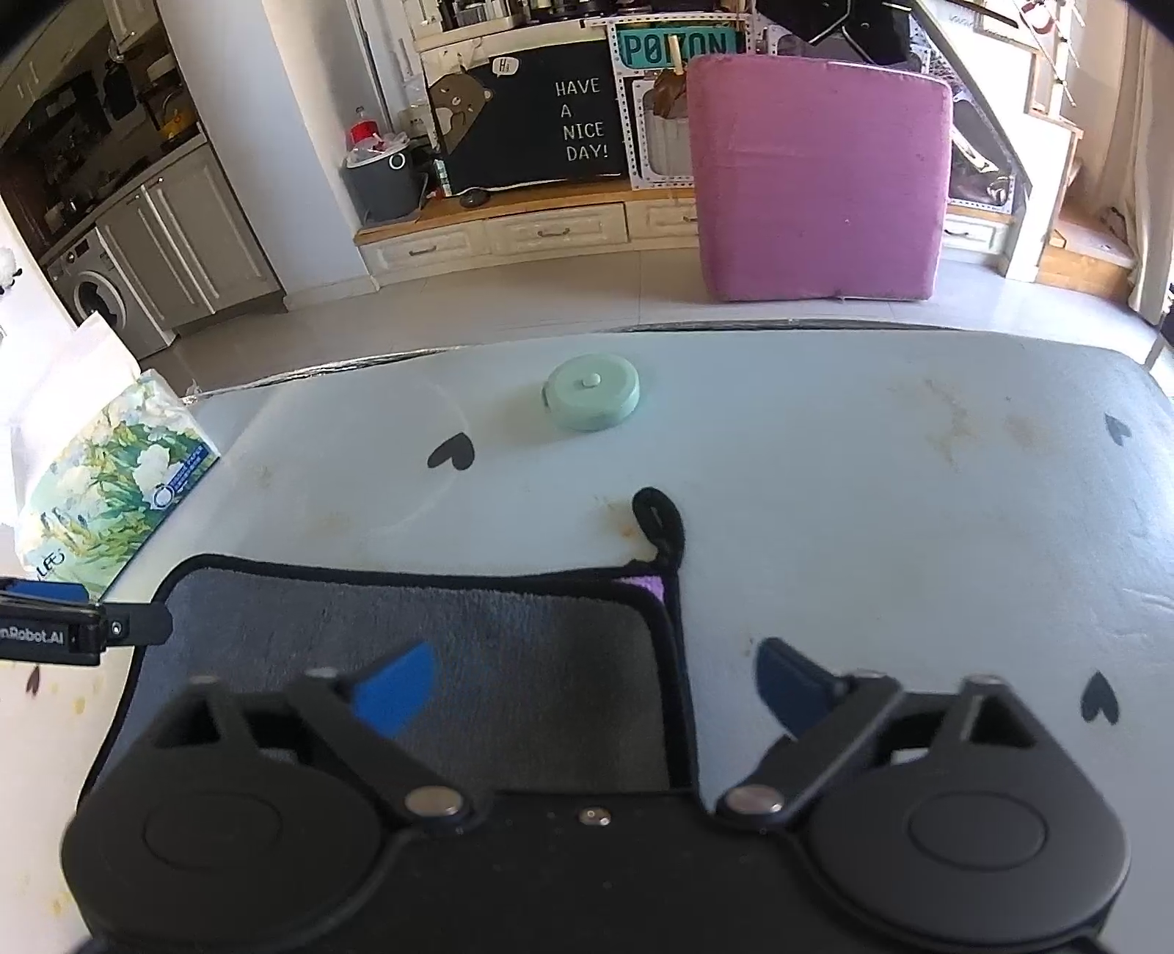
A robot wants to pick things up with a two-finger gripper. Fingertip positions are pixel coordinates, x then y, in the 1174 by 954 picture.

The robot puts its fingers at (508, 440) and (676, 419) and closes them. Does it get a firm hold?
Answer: No

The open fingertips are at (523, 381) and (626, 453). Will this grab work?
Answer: No

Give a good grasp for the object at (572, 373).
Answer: [[528, 409], [657, 383]]

